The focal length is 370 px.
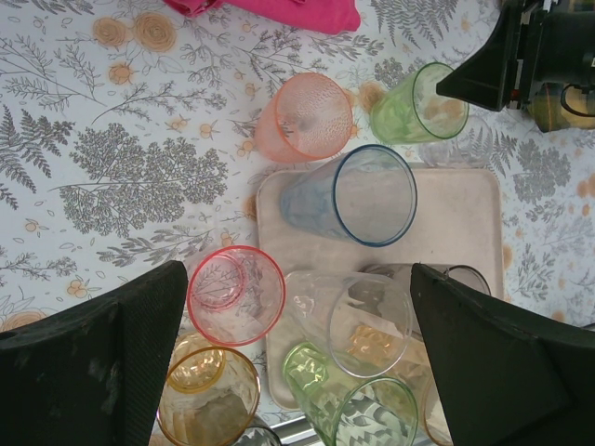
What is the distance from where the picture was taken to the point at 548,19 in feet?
0.992

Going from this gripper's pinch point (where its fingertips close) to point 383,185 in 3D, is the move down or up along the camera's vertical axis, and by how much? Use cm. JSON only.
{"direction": "up", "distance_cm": 5.4}

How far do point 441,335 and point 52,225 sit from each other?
1.108ft

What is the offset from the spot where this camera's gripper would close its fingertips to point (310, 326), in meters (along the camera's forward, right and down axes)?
(0.163, 0.013, 0.069)

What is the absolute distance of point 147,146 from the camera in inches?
14.02

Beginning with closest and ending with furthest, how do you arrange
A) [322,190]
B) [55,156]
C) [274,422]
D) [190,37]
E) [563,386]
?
[563,386] → [322,190] → [55,156] → [190,37] → [274,422]

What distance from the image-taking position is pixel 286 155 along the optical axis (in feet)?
1.121

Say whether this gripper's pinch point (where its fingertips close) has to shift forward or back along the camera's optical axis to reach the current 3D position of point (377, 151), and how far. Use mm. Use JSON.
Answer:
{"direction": "forward", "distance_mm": 148}

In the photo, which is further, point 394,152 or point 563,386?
point 394,152

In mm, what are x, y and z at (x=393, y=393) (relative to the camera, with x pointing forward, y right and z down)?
(304, 84, 143)

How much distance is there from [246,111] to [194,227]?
0.138 meters

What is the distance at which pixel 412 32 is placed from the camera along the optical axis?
491 mm

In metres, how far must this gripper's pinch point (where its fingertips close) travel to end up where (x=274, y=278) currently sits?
0.181

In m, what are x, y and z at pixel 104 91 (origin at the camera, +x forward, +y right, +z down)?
(0.341, -0.179, -0.125)

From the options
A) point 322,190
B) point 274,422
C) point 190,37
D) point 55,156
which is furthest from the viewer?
point 274,422

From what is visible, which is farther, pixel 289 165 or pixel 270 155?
pixel 289 165

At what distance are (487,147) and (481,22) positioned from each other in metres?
0.188

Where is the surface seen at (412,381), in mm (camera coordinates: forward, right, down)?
(330, 108, 144)

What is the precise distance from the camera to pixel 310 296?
0.325m

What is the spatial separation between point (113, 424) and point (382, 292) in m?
0.247

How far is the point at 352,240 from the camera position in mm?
288

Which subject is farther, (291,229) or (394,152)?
(291,229)

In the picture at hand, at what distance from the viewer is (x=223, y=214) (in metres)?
0.387

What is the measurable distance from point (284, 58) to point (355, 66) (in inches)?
3.79

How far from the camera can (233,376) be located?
36.0 centimetres

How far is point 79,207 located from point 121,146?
0.069m

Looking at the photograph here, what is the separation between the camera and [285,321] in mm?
412
